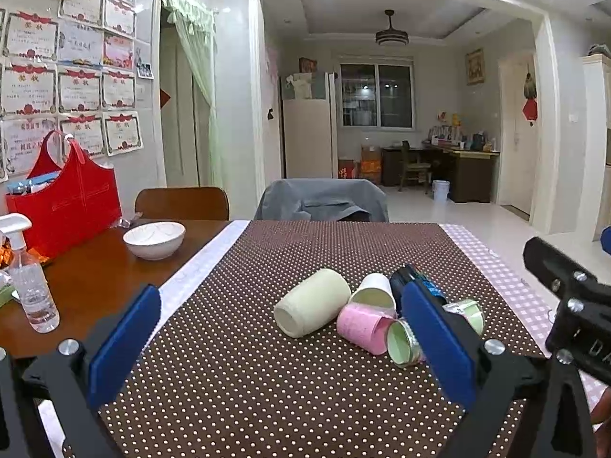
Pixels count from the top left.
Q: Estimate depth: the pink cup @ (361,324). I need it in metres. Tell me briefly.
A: Measured from the camera, the pink cup @ (361,324) is 0.357 m away.
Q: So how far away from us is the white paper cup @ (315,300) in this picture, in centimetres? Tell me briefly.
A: The white paper cup @ (315,300) appears at a camera distance of 40.1 cm.
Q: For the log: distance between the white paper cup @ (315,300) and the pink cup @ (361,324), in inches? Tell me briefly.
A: The distance from the white paper cup @ (315,300) to the pink cup @ (361,324) is 3.0 in.
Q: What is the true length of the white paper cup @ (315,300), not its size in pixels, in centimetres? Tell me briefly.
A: At full length, the white paper cup @ (315,300) measures close to 12.2 cm.
